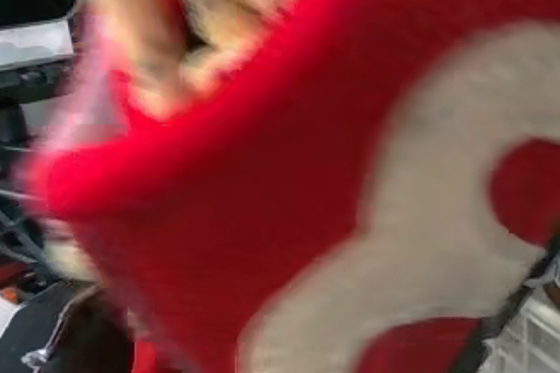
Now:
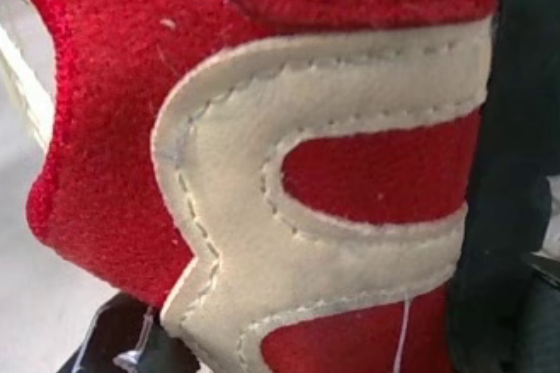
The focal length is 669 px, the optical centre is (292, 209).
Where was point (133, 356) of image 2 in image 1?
on the gripper
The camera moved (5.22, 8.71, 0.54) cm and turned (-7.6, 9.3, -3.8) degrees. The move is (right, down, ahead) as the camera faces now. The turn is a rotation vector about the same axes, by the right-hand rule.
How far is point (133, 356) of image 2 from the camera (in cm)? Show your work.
Match in image 1: it moves with the camera, so can't triangulate
Depth ≈ 7.8 cm
